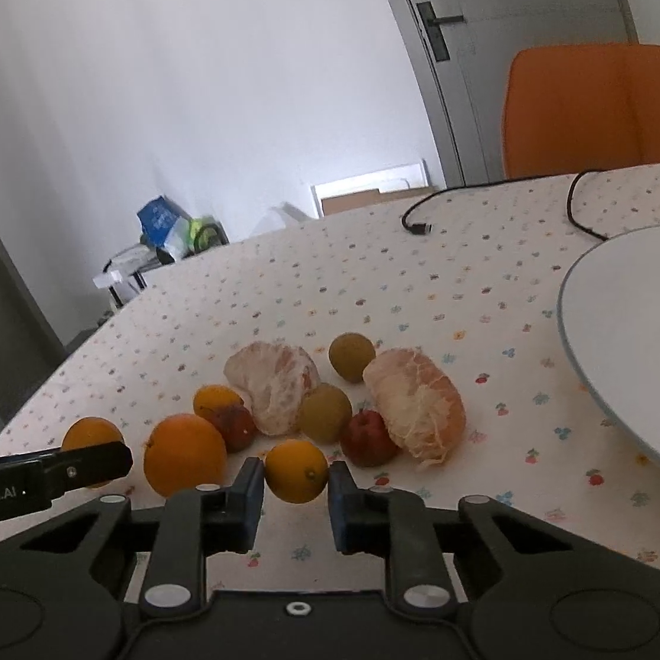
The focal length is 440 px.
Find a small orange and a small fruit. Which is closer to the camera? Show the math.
Small orange: at (212, 398), depth ≈ 24.2 cm
Small fruit: at (297, 468), depth ≈ 12.7 cm
Compare the depths: 12.7 < 24.2
Closer: small fruit
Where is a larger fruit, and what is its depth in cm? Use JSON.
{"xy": [185, 452], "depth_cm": 19.3}
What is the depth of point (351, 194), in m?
1.608
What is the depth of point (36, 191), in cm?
204.3
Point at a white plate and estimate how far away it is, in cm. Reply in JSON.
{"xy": [658, 310], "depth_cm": 17.1}
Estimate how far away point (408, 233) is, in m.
0.387
